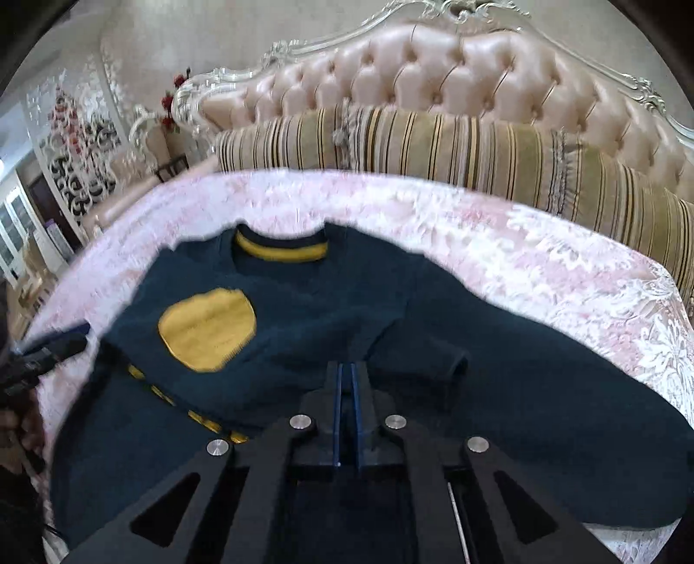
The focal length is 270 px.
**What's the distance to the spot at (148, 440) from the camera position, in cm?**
15.0

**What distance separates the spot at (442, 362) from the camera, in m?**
0.142

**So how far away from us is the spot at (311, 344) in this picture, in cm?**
17.4

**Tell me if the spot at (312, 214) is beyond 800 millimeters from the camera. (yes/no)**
No

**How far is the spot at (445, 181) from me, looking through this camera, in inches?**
19.6

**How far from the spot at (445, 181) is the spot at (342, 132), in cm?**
29.8

